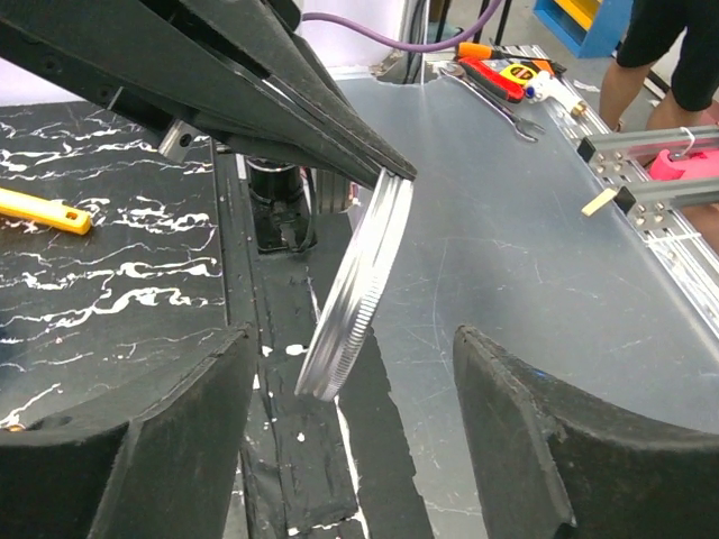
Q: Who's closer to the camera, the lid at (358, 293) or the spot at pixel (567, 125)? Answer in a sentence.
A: That's the lid at (358, 293).
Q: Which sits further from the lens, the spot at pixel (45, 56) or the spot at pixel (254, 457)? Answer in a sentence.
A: The spot at pixel (254, 457) is more distant.
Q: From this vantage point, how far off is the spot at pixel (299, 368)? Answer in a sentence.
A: The depth is 48.5 centimetres.
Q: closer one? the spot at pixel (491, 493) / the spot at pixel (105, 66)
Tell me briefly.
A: Going with the spot at pixel (491, 493).
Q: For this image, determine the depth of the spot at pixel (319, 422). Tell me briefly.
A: About 45.4 centimetres from the camera.
